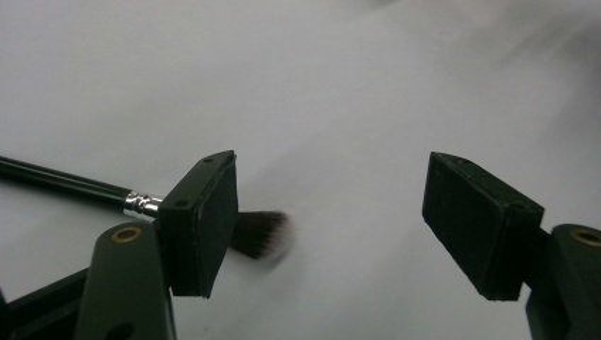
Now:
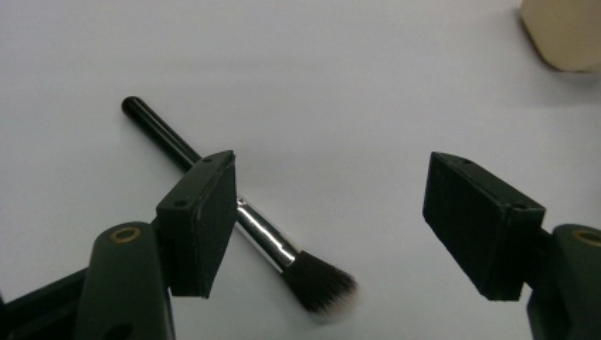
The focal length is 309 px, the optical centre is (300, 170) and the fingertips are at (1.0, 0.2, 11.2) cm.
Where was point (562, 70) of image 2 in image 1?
out of view
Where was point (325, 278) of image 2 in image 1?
[258, 223]
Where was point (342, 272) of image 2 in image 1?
[271, 212]
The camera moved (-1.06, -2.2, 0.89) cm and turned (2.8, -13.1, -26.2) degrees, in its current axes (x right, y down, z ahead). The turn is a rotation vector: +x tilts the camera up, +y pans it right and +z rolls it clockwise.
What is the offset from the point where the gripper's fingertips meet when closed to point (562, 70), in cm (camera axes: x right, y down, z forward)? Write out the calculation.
In image 1: out of view, so can't triangulate
Depth: about 25.3 cm
Right of the camera: about 21.7 cm
Down from the camera: about -8.3 cm
Offset = (right, down, depth) - fingertips = (21.7, -8.3, 25.3) - (1.0, 0.2, 11.2) = (20.7, -8.5, 14.1) cm
Would closing now pinch that exact spot? no
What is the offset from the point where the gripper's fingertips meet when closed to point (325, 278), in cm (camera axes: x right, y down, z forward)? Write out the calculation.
In image 1: (258, 223)
Lens distortion: small
Without the rotation = (258, 223) rotated by (-2.8, 13.1, 26.2) degrees = (304, 229)
Disparity in y = 229 - 278 = -49 px
Pixels from centre = 229 - 170 = 59 px
Depth = (focal length * move down - pixels from centre * move ahead) / disparity = (309 * (-2.2) - 59 * 0.89) / (-49) = (-679.8 - 52.51) / (-49) = -732.31 / (-49) = 14.9 cm
Right of the camera = (x - centre x) * depth / focal length = (325 - 300) * 14.9 / 309 = 1.2 cm
Down from the camera = (y - centre y) * depth / focal length = (278 - 170) * 14.9 / 309 = 5.2 cm
Offset = (right, down, depth) - fingertips = (1.2, 5.2, 14.9) - (1.0, 0.2, 11.2) = (0.2, 5.0, 3.7) cm
Would closing now pinch that exact spot? no
